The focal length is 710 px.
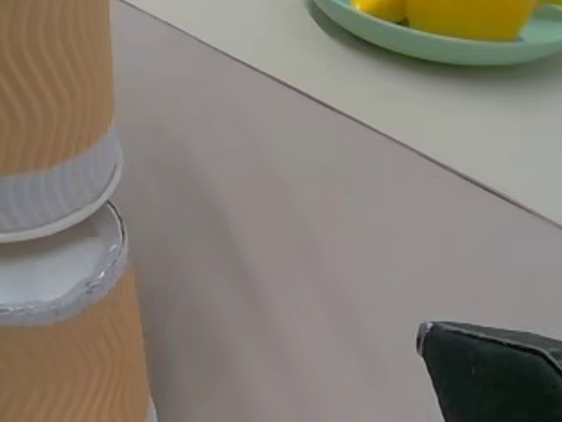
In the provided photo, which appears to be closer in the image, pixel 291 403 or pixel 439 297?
pixel 291 403

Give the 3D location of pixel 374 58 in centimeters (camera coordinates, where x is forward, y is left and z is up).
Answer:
(44.8, -5.3, 8.9)

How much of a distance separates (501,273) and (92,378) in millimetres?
196

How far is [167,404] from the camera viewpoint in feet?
0.789

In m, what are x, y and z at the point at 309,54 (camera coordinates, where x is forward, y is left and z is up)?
(0.444, -0.016, 0.092)

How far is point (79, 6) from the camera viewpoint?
0.499 feet

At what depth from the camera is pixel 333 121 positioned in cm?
39.1

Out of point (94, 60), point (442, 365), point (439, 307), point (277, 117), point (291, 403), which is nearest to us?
point (442, 365)

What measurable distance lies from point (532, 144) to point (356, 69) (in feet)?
0.345

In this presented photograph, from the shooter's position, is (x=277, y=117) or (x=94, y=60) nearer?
(x=94, y=60)

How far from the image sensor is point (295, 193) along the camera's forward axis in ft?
1.115

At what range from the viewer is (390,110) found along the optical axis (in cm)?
40.5

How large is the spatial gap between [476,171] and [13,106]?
0.268 meters

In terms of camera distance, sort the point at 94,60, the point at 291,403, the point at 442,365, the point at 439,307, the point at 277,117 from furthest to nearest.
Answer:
1. the point at 277,117
2. the point at 439,307
3. the point at 291,403
4. the point at 94,60
5. the point at 442,365

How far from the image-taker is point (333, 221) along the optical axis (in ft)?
1.076

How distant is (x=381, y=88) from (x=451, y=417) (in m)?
0.340

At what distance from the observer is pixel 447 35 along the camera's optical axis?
17.17 inches

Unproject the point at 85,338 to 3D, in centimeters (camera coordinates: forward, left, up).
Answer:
(17.1, 4.8, -3.1)

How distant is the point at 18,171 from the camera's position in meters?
0.158

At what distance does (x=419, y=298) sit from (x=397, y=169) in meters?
0.086

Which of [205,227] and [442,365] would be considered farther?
[205,227]

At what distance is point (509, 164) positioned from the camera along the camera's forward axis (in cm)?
37.9

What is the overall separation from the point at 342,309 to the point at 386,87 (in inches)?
6.95
